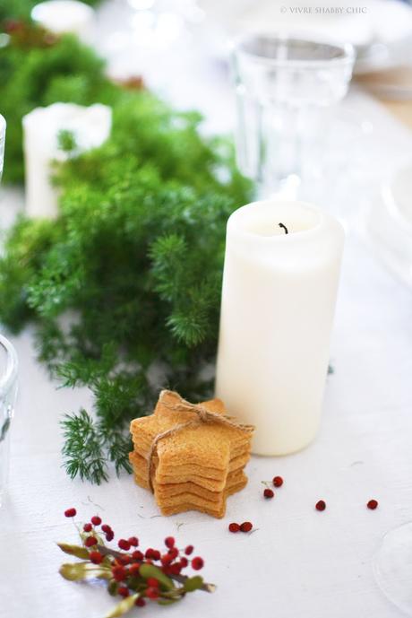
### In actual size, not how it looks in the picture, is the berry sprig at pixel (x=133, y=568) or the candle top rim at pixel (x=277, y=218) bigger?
the berry sprig

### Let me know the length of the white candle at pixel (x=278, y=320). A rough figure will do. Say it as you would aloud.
fifteen centimetres

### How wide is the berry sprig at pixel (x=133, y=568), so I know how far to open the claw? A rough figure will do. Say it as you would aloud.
four centimetres

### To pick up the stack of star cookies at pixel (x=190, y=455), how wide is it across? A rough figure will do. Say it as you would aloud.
seven centimetres

